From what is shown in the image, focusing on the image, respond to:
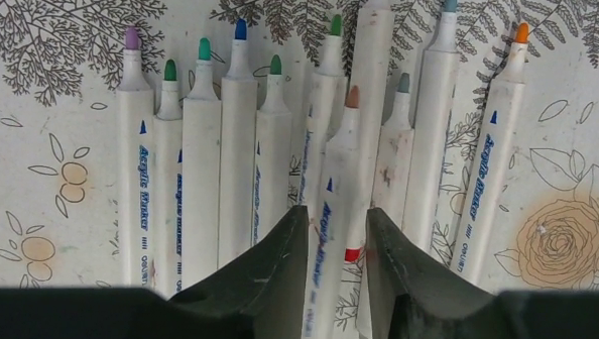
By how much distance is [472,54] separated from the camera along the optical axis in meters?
0.152

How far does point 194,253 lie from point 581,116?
0.514ft

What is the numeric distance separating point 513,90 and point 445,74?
0.081ft

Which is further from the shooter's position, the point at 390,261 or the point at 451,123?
the point at 451,123

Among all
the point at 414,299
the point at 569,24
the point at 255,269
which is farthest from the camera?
the point at 569,24

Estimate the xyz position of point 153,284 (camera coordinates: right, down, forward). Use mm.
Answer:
(-57, 45, 177)

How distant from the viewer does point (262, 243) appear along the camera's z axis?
10.9 cm

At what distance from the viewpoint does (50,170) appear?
0.172 m

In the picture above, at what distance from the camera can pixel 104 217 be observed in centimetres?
17.8

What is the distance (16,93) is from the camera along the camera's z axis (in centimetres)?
16.5

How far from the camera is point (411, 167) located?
156mm

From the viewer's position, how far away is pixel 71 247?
181 millimetres

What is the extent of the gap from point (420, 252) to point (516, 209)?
0.091 m

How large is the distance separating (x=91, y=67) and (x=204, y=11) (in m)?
0.045

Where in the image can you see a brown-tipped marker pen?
(345, 149)

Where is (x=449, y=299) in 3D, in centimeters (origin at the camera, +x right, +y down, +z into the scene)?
(2.5, 2.2, 7.1)

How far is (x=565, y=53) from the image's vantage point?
5.93 inches

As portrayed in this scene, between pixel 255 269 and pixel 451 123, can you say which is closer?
pixel 255 269
